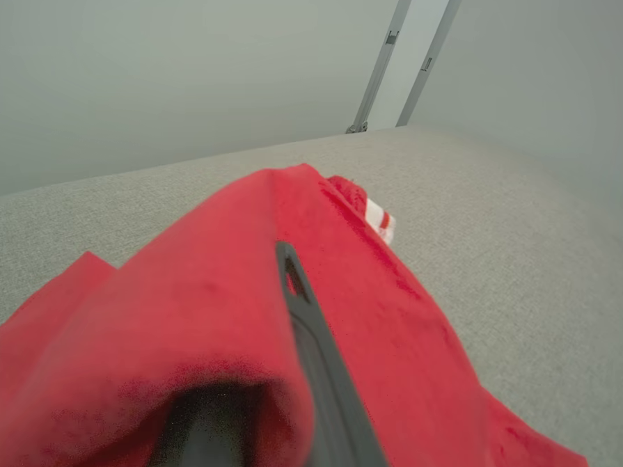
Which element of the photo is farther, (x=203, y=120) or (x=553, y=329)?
(x=203, y=120)

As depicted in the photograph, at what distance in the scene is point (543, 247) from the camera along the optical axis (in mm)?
391

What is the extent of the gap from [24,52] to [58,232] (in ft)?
1.136

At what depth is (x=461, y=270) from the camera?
0.305m

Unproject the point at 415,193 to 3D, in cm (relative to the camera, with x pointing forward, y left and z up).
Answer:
(40.5, -11.7, 4.6)

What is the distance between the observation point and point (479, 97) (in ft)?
2.877

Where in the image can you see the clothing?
(218,312)

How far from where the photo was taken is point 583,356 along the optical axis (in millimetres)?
271

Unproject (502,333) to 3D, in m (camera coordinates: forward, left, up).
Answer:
(0.258, -0.137, -0.073)

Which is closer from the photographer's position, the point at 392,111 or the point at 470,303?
the point at 470,303

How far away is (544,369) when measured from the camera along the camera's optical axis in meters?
0.245

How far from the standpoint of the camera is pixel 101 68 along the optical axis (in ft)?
1.553

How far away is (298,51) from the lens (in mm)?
744

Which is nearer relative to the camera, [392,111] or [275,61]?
[275,61]

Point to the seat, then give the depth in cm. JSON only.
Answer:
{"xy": [525, 215], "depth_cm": 44.5}

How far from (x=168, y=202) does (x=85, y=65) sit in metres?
0.344

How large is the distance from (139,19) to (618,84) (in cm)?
88.6

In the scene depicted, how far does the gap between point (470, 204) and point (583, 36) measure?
0.588 meters

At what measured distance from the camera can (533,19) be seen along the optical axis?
0.758 m
